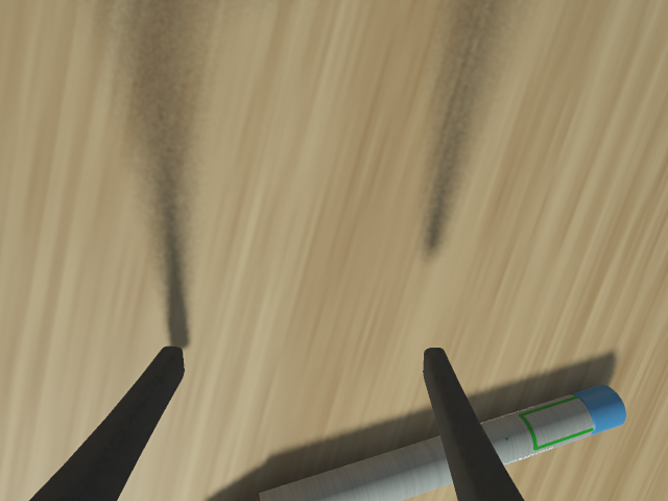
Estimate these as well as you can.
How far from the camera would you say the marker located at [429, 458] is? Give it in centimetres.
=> 16.3cm
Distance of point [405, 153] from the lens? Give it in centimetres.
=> 14.5cm
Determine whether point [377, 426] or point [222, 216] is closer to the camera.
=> Point [222, 216]
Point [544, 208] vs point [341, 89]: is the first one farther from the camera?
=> Yes
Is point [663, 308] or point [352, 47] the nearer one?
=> Point [352, 47]
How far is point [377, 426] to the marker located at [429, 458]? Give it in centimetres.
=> 1.9cm
